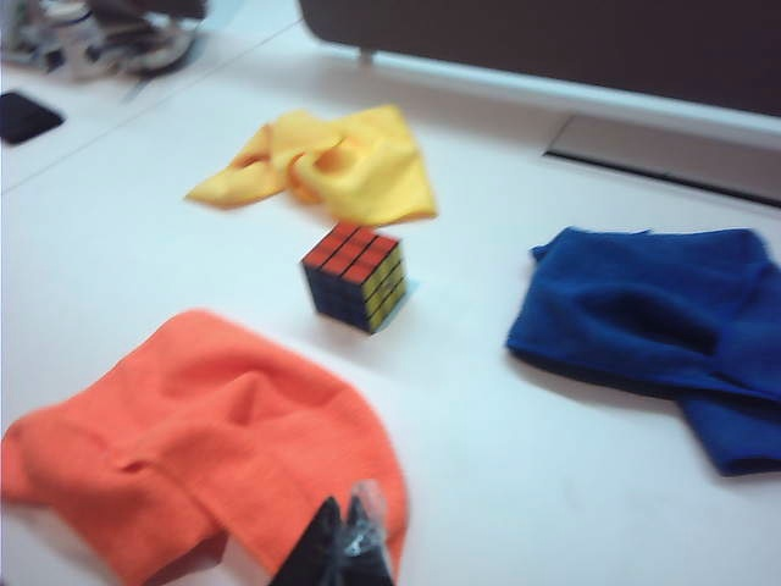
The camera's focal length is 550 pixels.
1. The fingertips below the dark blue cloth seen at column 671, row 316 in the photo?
yes
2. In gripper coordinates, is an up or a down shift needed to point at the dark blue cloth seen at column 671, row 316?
down
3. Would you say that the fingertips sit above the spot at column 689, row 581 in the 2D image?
yes
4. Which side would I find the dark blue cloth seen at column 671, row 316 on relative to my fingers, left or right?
right
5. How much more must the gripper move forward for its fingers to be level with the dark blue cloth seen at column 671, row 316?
9.9 in
